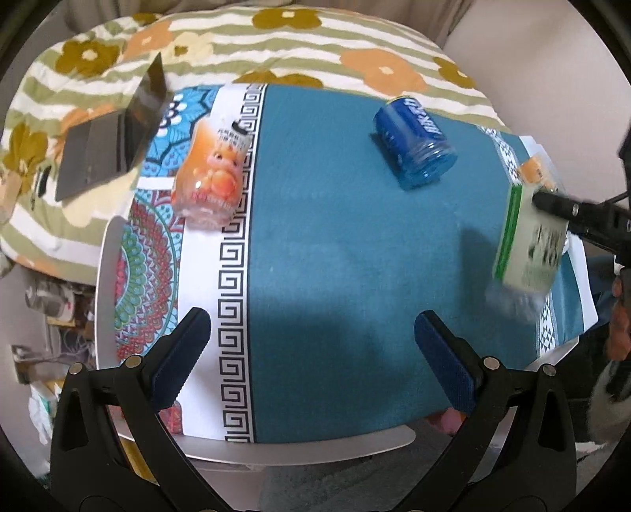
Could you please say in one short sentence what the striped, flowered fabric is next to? The striped, flowered fabric is next to the far edge of the table.
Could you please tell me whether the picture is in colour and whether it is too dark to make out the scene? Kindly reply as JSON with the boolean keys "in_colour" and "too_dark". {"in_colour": true, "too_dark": false}
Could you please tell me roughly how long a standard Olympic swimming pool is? 50 metres
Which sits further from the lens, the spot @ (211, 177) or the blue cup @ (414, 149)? blue cup
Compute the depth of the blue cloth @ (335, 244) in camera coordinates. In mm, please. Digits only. 224
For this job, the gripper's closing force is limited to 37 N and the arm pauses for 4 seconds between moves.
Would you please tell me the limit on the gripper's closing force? The gripper's closing force is limited to 37 N.
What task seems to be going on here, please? Handling containers on a table
